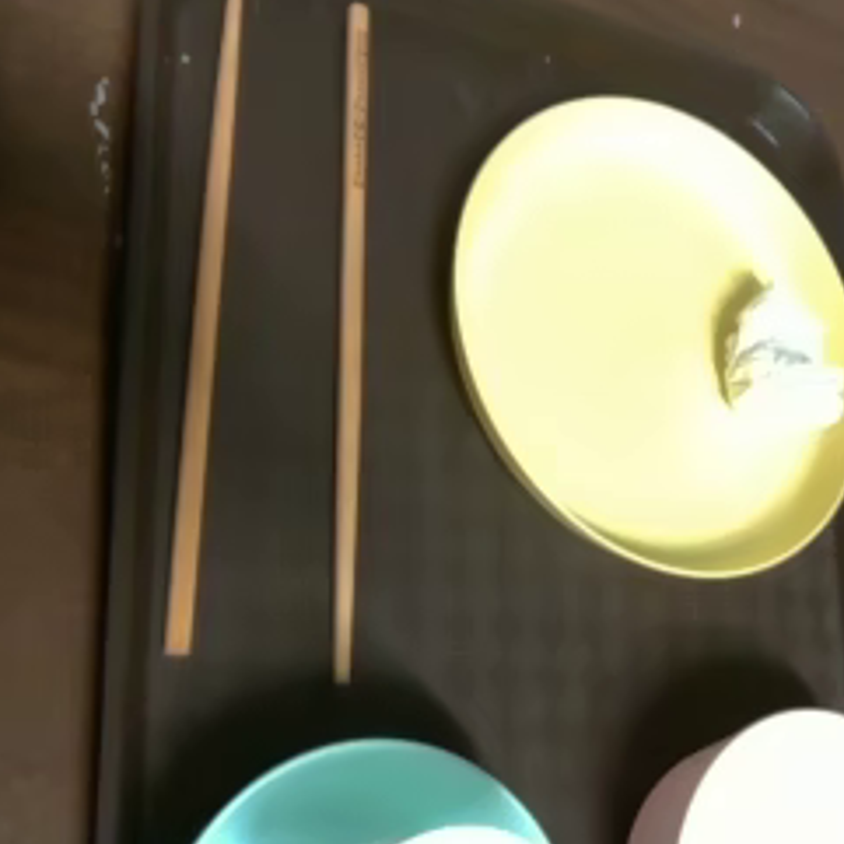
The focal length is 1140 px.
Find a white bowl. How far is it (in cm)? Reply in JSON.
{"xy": [800, 793], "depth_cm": 40.4}
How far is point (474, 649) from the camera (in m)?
0.374
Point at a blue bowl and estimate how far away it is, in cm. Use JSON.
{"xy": [355, 793], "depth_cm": 29.9}
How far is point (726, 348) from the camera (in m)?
0.448
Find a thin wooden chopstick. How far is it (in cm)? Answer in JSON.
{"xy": [229, 29], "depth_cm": 37.8}
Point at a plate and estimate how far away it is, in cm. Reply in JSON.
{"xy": [635, 225], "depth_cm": 44.0}
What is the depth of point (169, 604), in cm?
33.0
